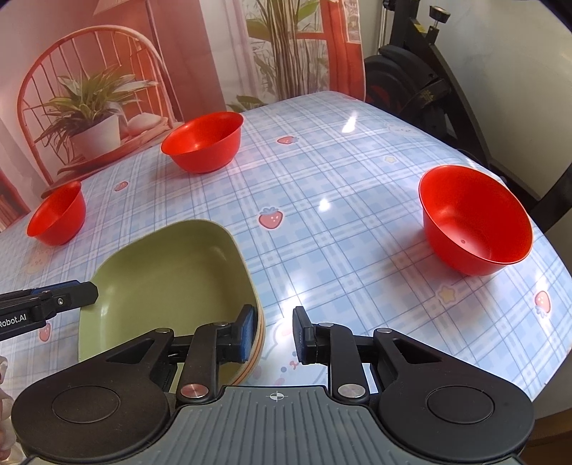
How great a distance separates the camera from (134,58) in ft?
1.39

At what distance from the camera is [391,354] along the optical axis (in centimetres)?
6.9

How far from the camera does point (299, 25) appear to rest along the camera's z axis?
18.80 inches

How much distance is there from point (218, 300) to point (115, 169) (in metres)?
0.41

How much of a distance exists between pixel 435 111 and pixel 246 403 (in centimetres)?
76.0

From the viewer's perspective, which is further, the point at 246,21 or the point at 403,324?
the point at 246,21

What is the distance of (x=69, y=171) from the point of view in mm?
546

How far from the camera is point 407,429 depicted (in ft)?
0.13

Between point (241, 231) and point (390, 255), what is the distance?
0.14m

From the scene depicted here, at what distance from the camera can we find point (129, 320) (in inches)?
7.35

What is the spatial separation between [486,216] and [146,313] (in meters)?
0.33

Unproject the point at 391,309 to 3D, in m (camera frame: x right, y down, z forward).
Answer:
(0.091, 0.046, 0.189)

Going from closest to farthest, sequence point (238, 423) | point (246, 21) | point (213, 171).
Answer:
point (238, 423) → point (213, 171) → point (246, 21)

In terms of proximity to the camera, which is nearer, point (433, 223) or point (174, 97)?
point (433, 223)

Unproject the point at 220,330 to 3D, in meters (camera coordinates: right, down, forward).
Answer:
(-0.019, 0.029, 0.092)

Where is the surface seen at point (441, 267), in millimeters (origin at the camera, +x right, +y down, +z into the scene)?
(147, 15, 201)

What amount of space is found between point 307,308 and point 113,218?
29.4cm

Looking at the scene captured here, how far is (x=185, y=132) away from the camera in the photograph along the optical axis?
1.184ft

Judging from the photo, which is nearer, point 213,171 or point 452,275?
point 452,275

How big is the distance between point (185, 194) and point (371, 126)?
297 mm

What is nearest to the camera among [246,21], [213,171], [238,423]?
[238,423]

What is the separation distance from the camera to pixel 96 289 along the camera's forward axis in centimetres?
17.8

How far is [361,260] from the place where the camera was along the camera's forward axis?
0.22 m
